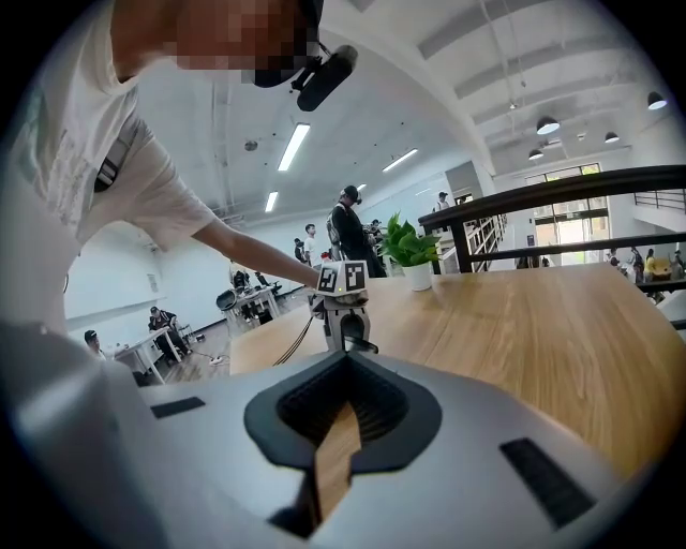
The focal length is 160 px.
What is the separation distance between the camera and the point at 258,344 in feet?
1.786

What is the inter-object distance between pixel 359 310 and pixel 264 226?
6189 millimetres

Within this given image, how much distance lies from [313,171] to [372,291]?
5.113 meters

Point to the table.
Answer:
[536,331]

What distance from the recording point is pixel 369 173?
18.699 ft

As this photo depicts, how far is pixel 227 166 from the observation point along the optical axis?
2664 millimetres

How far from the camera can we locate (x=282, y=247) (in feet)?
19.127

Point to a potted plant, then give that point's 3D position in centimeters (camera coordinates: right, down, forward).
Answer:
(414, 257), at (22.1, -4.8, 51.1)

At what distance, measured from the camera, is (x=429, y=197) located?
4.734m

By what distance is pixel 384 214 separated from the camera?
600.1 centimetres

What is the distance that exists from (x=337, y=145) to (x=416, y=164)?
8.888ft

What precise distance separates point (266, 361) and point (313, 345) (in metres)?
0.154

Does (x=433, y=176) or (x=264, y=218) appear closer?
(x=433, y=176)

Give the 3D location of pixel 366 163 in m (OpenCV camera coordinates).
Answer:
(0.650, -3.762, 4.972)

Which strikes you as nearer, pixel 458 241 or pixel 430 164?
pixel 458 241

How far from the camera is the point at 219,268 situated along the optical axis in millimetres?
4662

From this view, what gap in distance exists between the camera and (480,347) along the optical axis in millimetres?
227

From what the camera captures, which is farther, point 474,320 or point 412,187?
point 412,187

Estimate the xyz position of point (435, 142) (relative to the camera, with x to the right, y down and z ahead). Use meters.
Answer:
(2.585, -3.815, 3.635)
